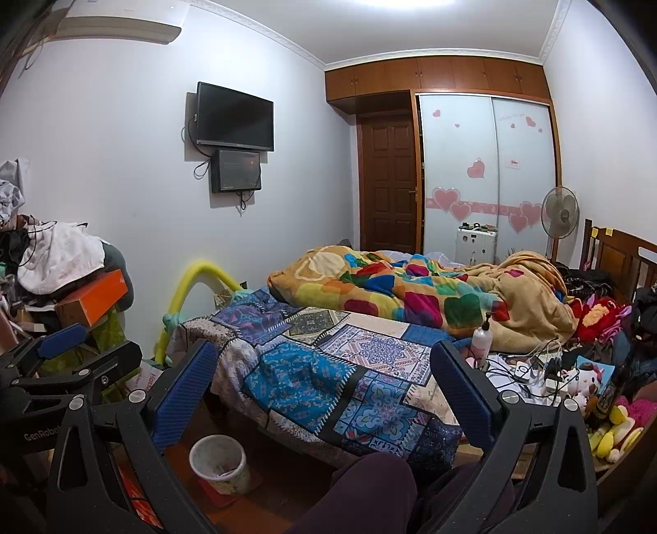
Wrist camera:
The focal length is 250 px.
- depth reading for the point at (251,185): 5.5 ft
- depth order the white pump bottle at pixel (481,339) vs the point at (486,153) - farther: the point at (486,153)
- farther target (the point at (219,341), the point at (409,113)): the point at (409,113)
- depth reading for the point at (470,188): 6.7 ft
